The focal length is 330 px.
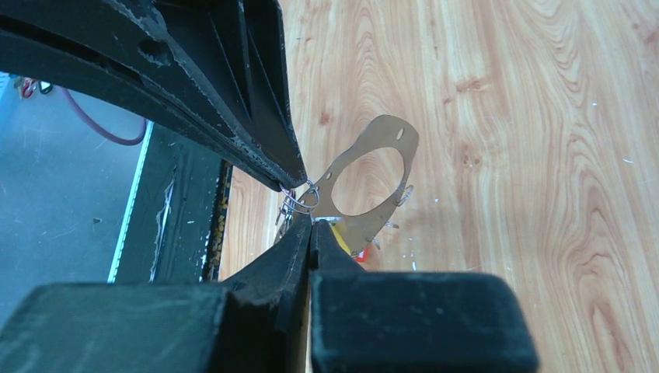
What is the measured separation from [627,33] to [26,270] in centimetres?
76.7

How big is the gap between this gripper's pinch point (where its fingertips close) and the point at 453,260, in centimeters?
21.6

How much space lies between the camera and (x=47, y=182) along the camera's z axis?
0.483 meters

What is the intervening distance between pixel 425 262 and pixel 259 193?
19.9 cm

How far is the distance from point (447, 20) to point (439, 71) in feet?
0.246

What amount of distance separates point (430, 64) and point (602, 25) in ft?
0.592

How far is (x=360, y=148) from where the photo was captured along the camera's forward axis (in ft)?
1.219

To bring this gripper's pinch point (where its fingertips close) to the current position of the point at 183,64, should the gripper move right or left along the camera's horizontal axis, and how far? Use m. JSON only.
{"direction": "left", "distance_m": 0.035}

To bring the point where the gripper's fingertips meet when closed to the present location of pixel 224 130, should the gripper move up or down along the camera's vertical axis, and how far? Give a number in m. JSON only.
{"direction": "up", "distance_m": 0.037}

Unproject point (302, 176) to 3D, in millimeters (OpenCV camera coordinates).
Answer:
(-10, -3, 149)

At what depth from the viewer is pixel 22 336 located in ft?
0.103

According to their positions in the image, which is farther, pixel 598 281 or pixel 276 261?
pixel 598 281

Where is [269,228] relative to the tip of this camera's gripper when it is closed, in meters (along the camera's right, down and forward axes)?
(-0.058, 0.032, 0.225)

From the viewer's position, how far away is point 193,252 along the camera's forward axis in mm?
388

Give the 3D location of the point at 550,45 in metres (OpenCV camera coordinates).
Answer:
(0.247, -0.153, 0.364)

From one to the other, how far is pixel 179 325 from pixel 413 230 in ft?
1.050

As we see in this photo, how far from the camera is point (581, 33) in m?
0.359

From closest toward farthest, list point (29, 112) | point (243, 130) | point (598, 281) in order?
point (243, 130), point (598, 281), point (29, 112)

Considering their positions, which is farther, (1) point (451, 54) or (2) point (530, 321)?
(1) point (451, 54)

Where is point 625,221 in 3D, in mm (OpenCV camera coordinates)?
(263, 32, 290)

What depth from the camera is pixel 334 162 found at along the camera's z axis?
1.227 feet

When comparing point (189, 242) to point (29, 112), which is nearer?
point (189, 242)

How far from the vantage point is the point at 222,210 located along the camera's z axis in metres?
0.409

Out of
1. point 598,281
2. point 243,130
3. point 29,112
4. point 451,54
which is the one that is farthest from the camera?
point 29,112

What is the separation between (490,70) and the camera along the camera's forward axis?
37.1 centimetres

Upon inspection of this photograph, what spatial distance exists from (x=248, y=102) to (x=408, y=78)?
313 millimetres

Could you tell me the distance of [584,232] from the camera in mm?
295
